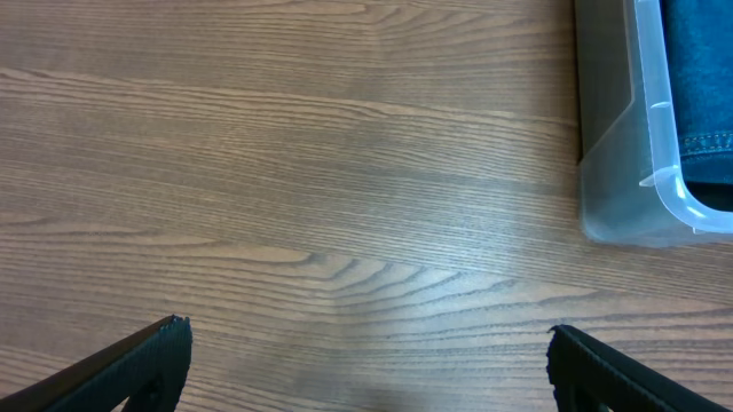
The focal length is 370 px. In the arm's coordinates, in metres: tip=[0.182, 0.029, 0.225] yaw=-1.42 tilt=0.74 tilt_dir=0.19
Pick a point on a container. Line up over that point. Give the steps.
Container: pixel (643, 211)
Going straight down, the gripper lands at: (377, 323)
Offset right in the picture: about 0.179 m
Offset up in the picture: about 0.073 m
Picture right, in the arm's axes = (cos(yaw), sin(yaw)) = (cos(-1.42), sin(-1.42)) = (0.150, -0.989)
Picture up, in the arm's axes = (-sin(yaw), cos(yaw)) = (0.989, 0.150)
Move = offset right * picture right + offset up * picture up = 0.179 * (0.150, -0.989) + 0.073 * (0.989, 0.150) = (0.099, -0.166) m
New position = tip + move = (0.182, 0.029) + (0.099, -0.166) = (0.281, -0.137) m
Length of the move = sqrt(0.099^2 + (-0.166)^2) = 0.193 m
Lined up before moving (within 0.02 m)? 0.193 >= 0.02, so no
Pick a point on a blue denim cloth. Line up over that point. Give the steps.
Blue denim cloth: pixel (699, 18)
Going straight down, the gripper lands at: (377, 323)
Offset right in the picture: about 0.208 m
Offset up in the picture: about 0.188 m
Picture right, in the arm's axes = (cos(yaw), sin(yaw)) = (cos(-1.42), sin(-1.42)) = (0.150, -0.989)
Picture up, in the arm's axes = (-sin(yaw), cos(yaw)) = (0.989, 0.150)
Move = offset right * picture right + offset up * picture up = 0.208 * (0.150, -0.989) + 0.188 * (0.989, 0.150) = (0.217, -0.178) m
New position = tip + move = (0.182, 0.029) + (0.217, -0.178) = (0.399, -0.149) m
Length of the move = sqrt(0.217^2 + (-0.178)^2) = 0.281 m
Lined up before moving (within 0.02 m)? 0.281 >= 0.02, so no
